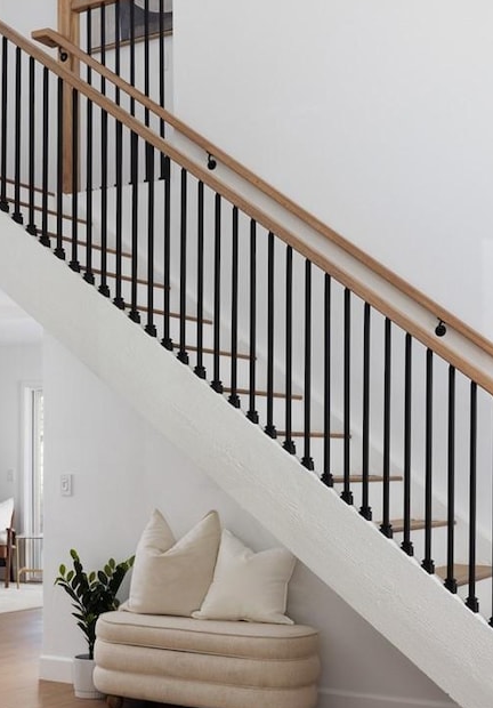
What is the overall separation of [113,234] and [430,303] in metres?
2.19

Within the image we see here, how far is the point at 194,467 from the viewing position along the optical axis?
5.45 m

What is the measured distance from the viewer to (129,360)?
4.40 m

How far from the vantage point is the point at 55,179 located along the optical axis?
715 centimetres

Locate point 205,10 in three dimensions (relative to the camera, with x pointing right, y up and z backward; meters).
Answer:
(-0.23, 1.92, -5.65)

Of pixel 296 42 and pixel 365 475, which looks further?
pixel 296 42

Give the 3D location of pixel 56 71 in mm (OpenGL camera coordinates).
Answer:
(-912, 1355, -4829)

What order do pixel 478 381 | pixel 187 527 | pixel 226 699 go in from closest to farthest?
pixel 478 381 < pixel 226 699 < pixel 187 527

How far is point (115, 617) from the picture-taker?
16.6 feet

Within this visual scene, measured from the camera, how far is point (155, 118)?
20.0ft

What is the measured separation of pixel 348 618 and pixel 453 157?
228 cm

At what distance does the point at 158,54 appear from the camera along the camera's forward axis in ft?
21.5

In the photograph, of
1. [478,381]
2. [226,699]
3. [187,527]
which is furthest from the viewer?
[187,527]

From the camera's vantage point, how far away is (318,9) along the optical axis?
17.2 feet

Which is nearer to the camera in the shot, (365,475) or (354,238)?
(365,475)

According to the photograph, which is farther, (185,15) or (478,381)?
(185,15)

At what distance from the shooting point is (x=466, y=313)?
4.70m

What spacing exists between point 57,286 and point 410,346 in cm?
172

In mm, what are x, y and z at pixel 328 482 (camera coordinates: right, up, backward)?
(321, -505, -3971)

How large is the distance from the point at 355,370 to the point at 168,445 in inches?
46.3

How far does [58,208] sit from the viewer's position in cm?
509

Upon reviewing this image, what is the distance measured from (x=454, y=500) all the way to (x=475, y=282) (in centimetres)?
104

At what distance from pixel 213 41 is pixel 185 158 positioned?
1.60 meters
